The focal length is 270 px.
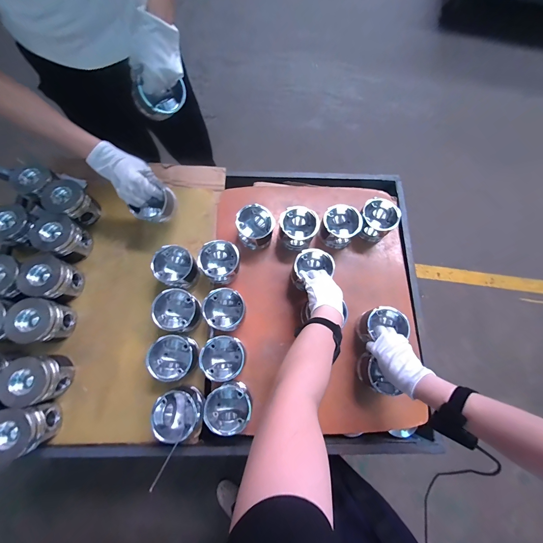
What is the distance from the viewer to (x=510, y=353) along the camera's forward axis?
1.399 meters

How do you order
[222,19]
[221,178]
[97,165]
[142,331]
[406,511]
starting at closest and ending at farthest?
[97,165], [142,331], [221,178], [406,511], [222,19]

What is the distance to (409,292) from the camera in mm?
702

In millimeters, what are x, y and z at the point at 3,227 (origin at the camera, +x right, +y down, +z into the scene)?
(-624, -102, 619)

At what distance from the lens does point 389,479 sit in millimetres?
1127

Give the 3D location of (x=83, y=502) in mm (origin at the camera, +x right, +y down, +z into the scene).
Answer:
(-853, 1049, 1206)

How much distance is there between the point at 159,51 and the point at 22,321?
0.614 m

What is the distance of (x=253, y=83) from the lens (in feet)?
6.028

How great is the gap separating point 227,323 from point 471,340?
1448mm

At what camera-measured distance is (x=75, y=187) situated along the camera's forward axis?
2.175 ft

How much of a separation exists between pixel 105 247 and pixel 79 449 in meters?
0.472

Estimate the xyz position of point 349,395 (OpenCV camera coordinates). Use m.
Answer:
(0.191, 0.304, 0.649)

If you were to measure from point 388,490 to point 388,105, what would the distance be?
2122mm

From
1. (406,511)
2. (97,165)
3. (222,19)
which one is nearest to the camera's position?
(97,165)

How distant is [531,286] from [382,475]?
117.6cm

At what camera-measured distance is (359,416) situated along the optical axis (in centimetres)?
62.7

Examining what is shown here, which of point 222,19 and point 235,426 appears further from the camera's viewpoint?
point 222,19

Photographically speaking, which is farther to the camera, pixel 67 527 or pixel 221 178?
pixel 67 527

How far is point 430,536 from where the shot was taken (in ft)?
3.688

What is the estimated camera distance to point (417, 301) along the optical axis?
703 mm

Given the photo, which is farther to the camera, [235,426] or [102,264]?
[102,264]

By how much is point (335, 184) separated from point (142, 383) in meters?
0.744

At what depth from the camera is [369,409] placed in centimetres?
63.1
